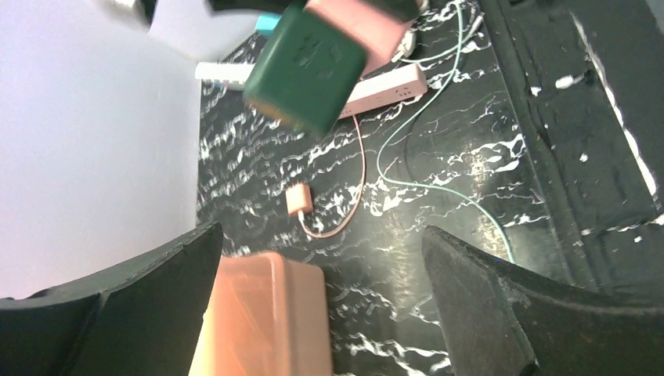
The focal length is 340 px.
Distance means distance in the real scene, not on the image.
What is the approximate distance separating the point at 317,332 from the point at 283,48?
0.397 m

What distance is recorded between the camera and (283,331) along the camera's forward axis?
415 mm

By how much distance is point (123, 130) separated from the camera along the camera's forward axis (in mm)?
762

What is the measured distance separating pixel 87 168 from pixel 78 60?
249 millimetres

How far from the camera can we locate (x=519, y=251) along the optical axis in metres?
0.368

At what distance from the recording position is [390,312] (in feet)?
1.476

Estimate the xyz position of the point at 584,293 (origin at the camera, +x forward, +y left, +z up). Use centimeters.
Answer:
(8.0, -6.2, -2.5)

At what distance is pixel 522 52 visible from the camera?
41.2cm

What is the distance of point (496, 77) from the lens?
1.390 ft

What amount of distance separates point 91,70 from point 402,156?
71.7 centimetres

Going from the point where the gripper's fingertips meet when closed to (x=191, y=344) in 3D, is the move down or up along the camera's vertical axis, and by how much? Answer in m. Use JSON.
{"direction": "down", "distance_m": 0.037}

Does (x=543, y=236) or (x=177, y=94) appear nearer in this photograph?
(x=543, y=236)

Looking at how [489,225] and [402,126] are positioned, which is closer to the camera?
[489,225]

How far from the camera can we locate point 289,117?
0.647 feet

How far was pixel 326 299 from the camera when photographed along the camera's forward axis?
51.7cm

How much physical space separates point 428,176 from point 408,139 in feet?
0.217

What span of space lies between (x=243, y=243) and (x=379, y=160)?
335 millimetres

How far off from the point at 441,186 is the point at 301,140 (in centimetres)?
28.8

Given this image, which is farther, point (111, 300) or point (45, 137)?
point (45, 137)

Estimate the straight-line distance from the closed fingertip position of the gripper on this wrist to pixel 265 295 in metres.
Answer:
0.303

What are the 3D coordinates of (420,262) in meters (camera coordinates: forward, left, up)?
(0.438, -0.123, -0.092)

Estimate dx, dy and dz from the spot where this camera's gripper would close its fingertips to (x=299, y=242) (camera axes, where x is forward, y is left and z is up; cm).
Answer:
(43.4, 4.3, -7.0)

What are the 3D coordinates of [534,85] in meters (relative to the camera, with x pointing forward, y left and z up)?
(0.395, -0.246, 0.124)

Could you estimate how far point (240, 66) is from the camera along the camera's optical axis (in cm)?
69.0

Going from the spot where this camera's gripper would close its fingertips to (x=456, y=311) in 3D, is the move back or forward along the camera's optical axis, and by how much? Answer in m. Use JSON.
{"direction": "back", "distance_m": 0.038}

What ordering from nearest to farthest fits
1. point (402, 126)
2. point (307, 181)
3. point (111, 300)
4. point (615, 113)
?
point (111, 300) < point (615, 113) < point (402, 126) < point (307, 181)

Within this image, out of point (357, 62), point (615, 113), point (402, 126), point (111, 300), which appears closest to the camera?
point (111, 300)
